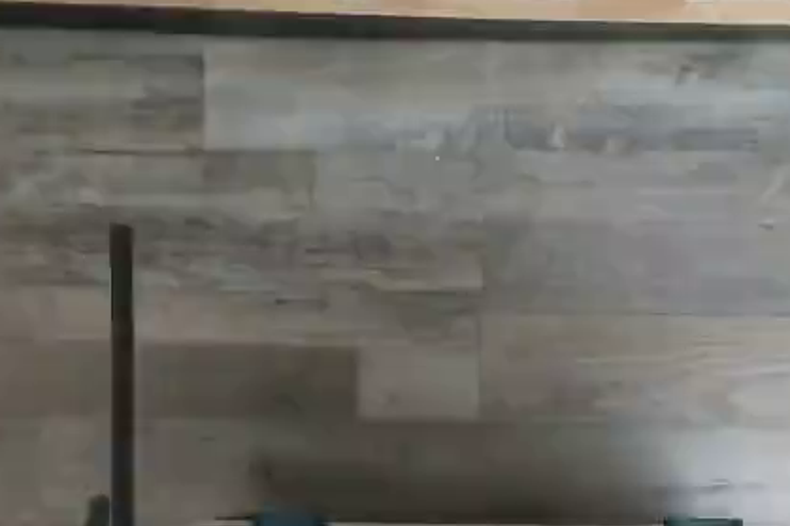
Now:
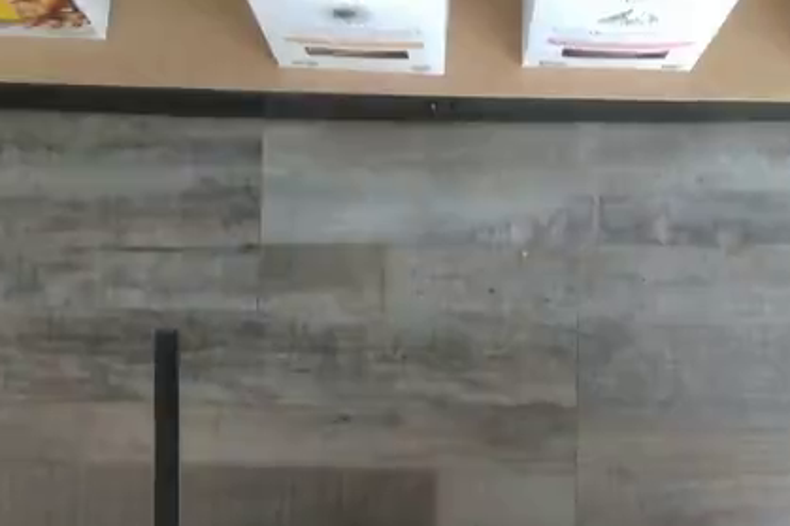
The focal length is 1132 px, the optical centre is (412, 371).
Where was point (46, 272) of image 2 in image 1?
[12, 172]
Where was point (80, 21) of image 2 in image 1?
out of view
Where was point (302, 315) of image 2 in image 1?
[241, 212]
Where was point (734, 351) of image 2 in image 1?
[618, 244]
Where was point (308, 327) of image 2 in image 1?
[246, 222]
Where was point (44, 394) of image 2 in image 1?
[13, 281]
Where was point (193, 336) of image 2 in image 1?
[144, 229]
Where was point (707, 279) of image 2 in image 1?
[597, 181]
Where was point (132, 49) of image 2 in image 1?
out of view
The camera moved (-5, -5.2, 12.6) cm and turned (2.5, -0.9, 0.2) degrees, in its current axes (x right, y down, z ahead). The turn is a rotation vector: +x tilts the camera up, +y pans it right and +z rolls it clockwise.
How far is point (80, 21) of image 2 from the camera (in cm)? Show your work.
Match in image 1: out of view, so can't triangulate
Depth by eye ≈ 78.4 cm
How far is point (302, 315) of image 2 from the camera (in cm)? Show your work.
Match in image 1: (241, 212)
Lens distortion: small
With the camera's turn undone = (241, 212) rotated by (-2.5, 0.9, -0.2) degrees = (260, 263)
Parallax in y = 263 - 315 = -52 px
Pixels from centre = 263 - 371 = -108 px
Depth = (focal length · move down - pixels from centre · move ahead) / parallax = (1132 · (-5.2) - (-108) · 12.6) / (-52) = (-5886.4 - (-1360.8)) / (-52) = -4525.6 / (-52) = 87.0 cm
